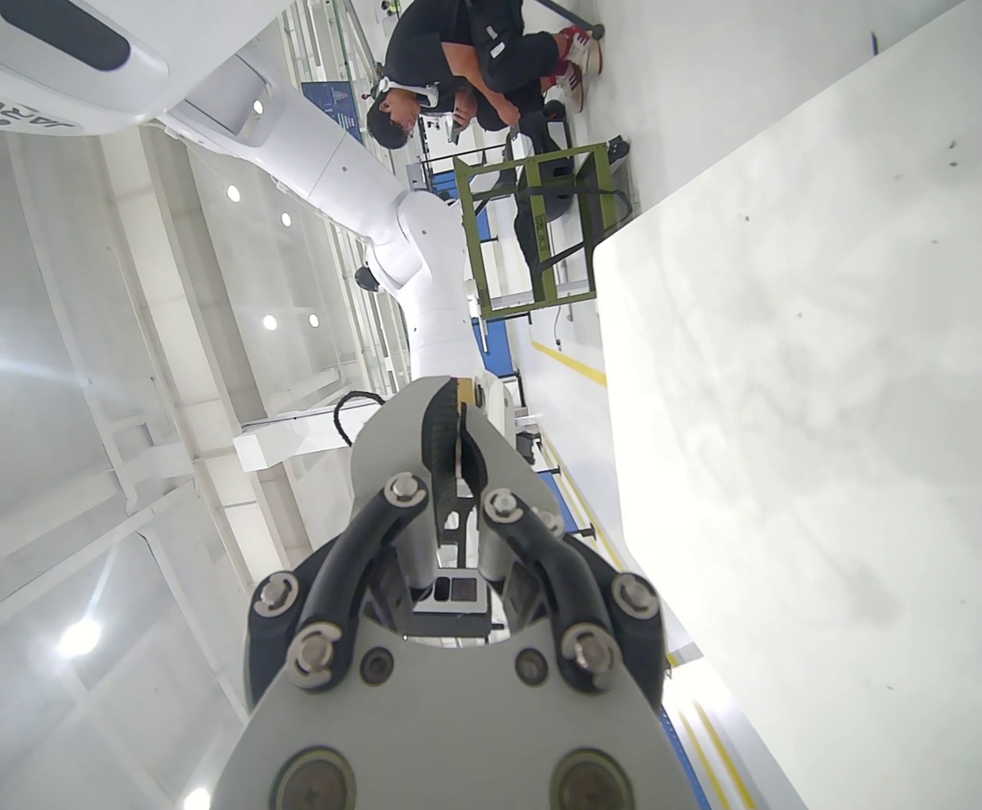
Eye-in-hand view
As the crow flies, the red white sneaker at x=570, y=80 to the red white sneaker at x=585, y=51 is 22 centimetres.
